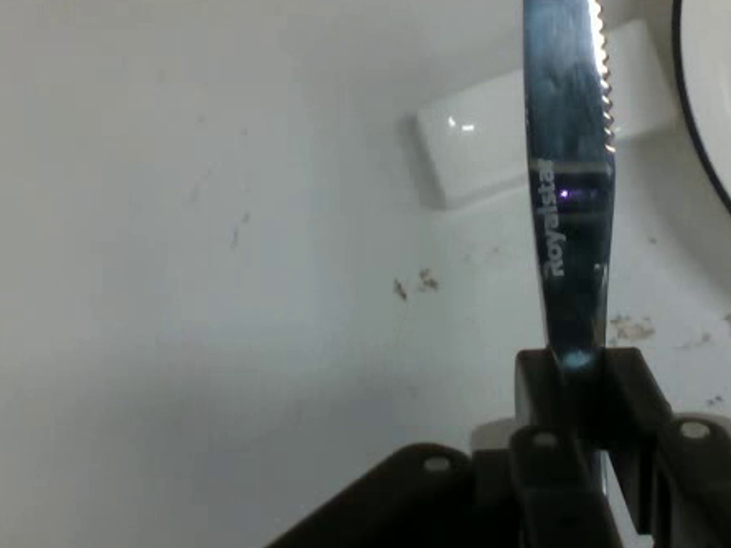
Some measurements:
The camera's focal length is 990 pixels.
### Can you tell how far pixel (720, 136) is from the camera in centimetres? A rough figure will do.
~27 centimeters

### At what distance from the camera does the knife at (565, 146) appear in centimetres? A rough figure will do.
~18 centimeters

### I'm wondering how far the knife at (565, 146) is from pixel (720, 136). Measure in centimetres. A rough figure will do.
~11 centimeters

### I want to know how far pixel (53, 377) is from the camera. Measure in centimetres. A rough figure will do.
~33 centimeters

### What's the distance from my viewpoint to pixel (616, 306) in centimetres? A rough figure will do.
~30 centimeters

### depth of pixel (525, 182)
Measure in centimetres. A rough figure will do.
~30 centimeters

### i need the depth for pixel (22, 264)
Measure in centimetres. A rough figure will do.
~34 centimeters

